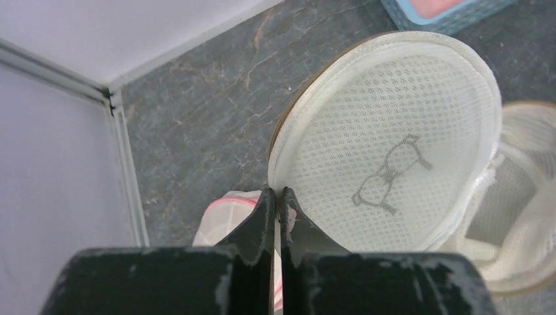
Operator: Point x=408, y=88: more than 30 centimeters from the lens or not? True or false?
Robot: false
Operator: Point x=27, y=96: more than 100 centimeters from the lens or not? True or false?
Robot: false
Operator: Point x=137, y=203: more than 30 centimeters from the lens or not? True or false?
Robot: true
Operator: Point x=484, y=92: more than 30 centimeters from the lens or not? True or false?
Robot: false
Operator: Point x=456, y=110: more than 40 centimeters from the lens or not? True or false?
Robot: false
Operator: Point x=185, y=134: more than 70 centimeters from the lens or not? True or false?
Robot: false
